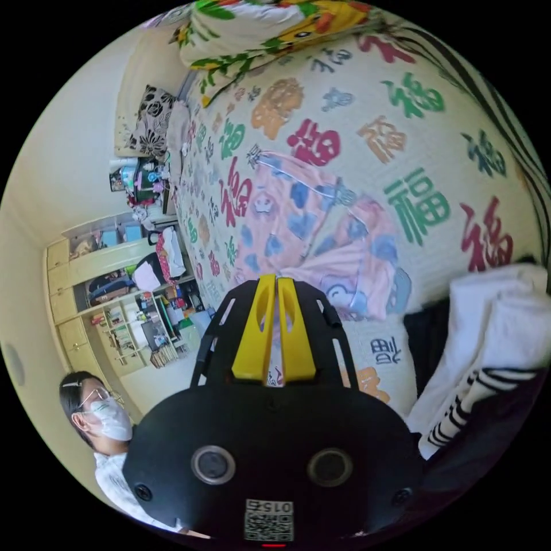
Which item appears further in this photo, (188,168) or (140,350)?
(140,350)

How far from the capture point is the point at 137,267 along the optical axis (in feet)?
4.766

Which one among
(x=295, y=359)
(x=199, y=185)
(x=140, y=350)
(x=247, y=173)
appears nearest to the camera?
(x=295, y=359)

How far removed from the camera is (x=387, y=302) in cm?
22.0

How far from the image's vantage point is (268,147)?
290 mm

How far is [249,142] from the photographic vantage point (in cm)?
32.6

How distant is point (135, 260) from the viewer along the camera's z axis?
1.773 metres

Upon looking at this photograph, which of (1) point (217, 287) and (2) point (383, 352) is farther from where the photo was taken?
(1) point (217, 287)

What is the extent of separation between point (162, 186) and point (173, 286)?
140.3 cm

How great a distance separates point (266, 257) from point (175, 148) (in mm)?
1029

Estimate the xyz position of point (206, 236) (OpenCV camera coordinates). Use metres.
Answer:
(-0.315, -0.196, 0.670)

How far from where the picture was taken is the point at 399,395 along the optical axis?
23.2cm

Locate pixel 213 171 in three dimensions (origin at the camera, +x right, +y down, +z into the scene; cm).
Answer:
(-23.3, -39.2, 48.6)

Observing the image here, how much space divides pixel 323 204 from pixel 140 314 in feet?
9.347

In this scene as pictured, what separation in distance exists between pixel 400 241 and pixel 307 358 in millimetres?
217

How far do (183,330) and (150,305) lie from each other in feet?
2.068

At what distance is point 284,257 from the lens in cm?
35.0

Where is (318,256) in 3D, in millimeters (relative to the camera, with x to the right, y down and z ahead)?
(75, -44, 288)

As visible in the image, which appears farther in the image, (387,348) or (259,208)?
(259,208)

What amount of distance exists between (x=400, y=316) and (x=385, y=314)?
0.026 m

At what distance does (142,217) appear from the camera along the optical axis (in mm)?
1391

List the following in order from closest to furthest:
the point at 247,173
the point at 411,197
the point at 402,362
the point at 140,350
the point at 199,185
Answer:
the point at 411,197 < the point at 402,362 < the point at 247,173 < the point at 199,185 < the point at 140,350

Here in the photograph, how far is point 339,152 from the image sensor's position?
0.660ft
